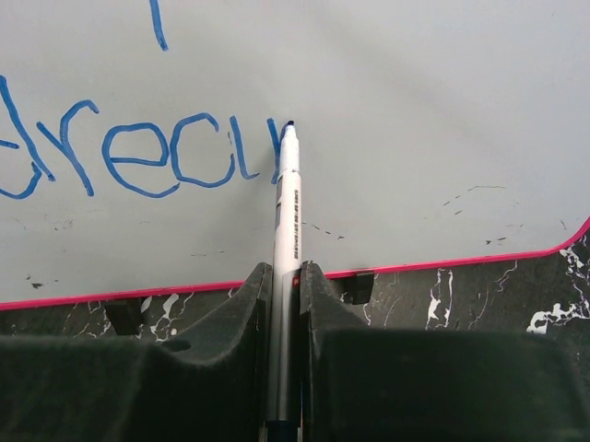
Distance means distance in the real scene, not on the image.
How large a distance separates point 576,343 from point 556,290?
0.045 metres

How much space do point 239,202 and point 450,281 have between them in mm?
187

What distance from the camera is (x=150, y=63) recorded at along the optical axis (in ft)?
0.514

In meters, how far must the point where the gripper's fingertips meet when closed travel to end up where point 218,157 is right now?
0.074

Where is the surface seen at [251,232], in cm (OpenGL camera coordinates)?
(-2.5, -0.7, -23.2)

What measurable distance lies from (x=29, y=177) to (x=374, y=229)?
18.3 centimetres

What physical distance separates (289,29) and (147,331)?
0.708 feet

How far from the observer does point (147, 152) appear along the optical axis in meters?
0.185

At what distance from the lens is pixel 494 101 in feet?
0.624

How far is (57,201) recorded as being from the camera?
197 mm

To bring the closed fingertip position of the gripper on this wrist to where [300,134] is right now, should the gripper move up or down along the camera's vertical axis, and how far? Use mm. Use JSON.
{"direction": "up", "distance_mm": 60}

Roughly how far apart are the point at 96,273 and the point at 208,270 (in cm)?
6.5

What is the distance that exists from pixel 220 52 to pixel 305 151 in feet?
0.200

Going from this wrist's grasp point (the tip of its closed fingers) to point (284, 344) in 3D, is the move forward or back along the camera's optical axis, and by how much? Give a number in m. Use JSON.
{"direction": "back", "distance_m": 0.038}

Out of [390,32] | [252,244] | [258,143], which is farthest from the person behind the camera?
[252,244]

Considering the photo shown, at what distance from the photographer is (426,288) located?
0.304m

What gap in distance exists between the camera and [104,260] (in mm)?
231

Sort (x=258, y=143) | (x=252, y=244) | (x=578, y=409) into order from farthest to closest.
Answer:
(x=252, y=244)
(x=258, y=143)
(x=578, y=409)

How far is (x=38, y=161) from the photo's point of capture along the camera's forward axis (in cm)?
18.1

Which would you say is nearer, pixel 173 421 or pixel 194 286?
pixel 173 421

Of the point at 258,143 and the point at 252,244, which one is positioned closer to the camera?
the point at 258,143

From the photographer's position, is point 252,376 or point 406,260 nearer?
point 252,376

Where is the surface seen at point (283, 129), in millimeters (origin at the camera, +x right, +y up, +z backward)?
(-5, 42, -186)

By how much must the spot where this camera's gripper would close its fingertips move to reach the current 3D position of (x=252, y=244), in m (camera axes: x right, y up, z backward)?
(-0.023, 0.005, -0.089)

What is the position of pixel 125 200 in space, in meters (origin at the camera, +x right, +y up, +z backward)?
(-0.085, 0.010, -0.203)

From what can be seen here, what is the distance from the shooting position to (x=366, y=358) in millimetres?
33

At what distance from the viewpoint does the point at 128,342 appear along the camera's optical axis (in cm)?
3.6
